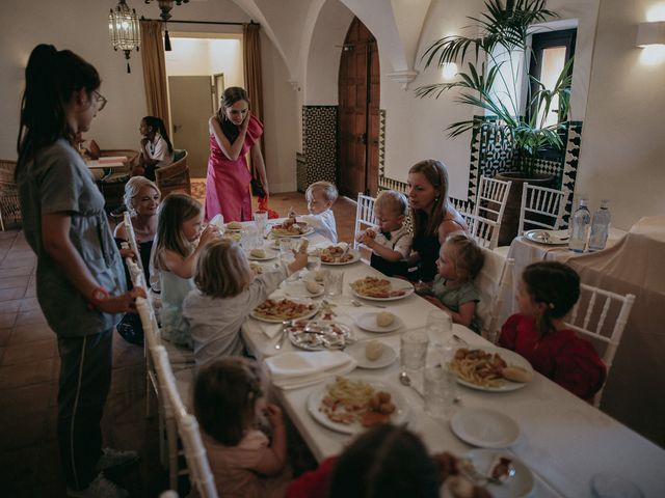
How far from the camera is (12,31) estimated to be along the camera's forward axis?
21.7 ft

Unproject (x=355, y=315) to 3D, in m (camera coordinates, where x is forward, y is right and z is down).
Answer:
(1.90, 0.09, 0.25)

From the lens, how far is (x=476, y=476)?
1.06m

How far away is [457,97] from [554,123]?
0.88m

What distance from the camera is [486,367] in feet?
4.71

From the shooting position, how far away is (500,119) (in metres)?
4.61

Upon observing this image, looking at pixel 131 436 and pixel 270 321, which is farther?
pixel 131 436

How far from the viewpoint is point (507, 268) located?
1.92 meters

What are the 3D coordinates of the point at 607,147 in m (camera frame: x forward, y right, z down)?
(3.59, 1.95, -0.72)

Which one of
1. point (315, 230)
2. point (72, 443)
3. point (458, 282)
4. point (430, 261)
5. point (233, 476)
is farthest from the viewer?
point (315, 230)

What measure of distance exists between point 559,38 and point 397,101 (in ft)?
5.91

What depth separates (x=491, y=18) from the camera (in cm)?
420

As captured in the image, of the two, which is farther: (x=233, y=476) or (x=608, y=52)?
(x=608, y=52)

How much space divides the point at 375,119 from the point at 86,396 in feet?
18.5

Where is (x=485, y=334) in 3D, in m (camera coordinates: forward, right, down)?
(2.03, 0.61, 0.34)

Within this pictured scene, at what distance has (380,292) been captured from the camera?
205 cm

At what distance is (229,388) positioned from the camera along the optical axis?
1.21 metres

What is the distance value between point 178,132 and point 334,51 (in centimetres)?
431

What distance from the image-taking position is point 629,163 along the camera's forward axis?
3.46 m

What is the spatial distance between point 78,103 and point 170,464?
121 centimetres

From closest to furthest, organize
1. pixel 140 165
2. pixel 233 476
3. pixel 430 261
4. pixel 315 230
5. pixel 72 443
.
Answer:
pixel 233 476 → pixel 72 443 → pixel 430 261 → pixel 315 230 → pixel 140 165

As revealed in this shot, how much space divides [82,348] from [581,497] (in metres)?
1.54

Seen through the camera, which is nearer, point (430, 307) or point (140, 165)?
point (430, 307)
